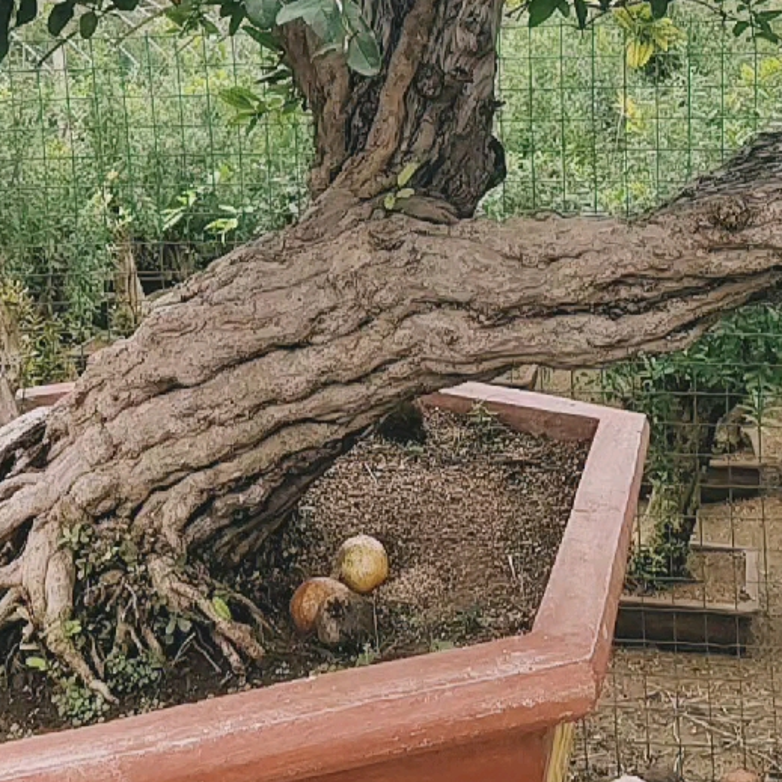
The distance between the camera and the potted plant in background located at (692, 475) comes out to 13.5 feet.
The exposed root located at (59, 567) is at a depth of 7.2 feet.
The 3D distance between the potted plant in background located at (692, 475) and the exposed root located at (59, 567) comes to 7.1 feet.
